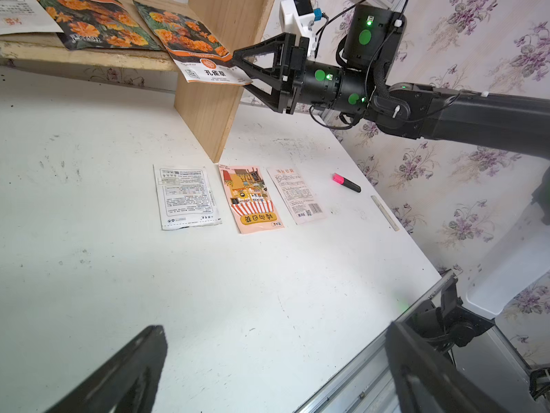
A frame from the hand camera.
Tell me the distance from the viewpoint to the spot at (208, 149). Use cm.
53.7

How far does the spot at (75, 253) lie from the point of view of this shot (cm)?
32.5

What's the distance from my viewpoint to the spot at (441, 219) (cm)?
75.2

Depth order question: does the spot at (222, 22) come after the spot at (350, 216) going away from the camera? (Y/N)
N

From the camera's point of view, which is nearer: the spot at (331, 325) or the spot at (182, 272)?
spot at (182, 272)

